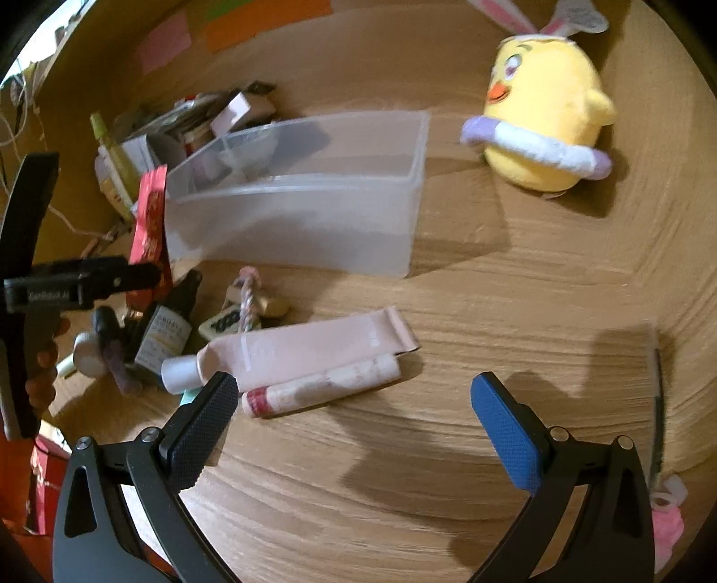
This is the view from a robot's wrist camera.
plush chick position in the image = 545,117
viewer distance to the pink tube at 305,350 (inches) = 5.8
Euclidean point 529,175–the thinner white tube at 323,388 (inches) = 9.6
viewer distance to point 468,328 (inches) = 6.0
